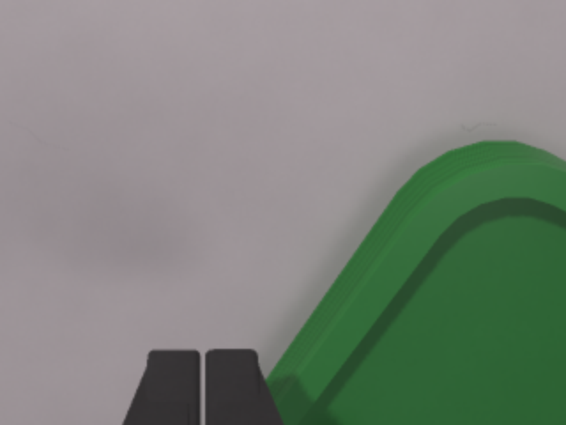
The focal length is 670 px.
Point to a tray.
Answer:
[527,378]

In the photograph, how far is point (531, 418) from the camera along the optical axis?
17.4 centimetres

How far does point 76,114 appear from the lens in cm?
12.8

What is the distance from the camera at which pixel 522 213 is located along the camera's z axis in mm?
146

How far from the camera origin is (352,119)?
135 millimetres

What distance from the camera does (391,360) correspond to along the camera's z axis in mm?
161
